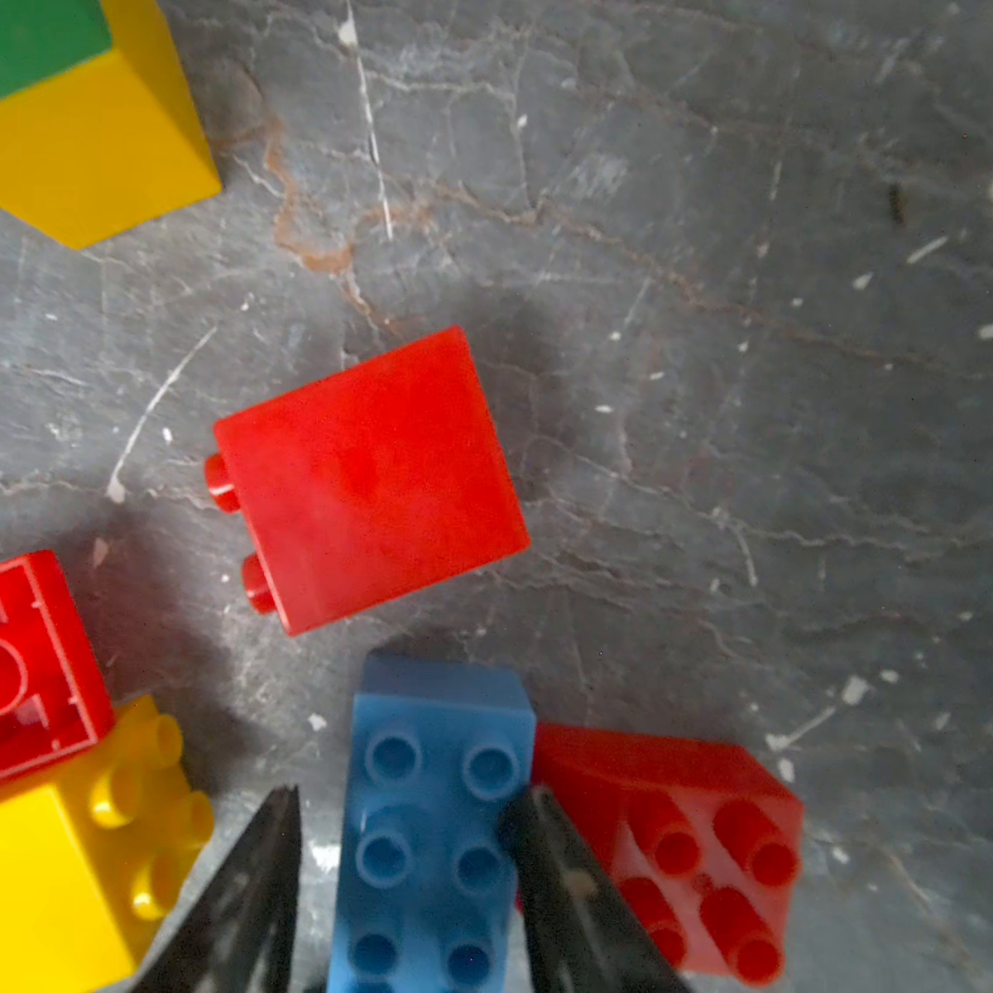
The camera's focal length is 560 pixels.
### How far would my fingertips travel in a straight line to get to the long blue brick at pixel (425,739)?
1.3 cm.

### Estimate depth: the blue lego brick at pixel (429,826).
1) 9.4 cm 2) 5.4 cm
1) 9.4 cm

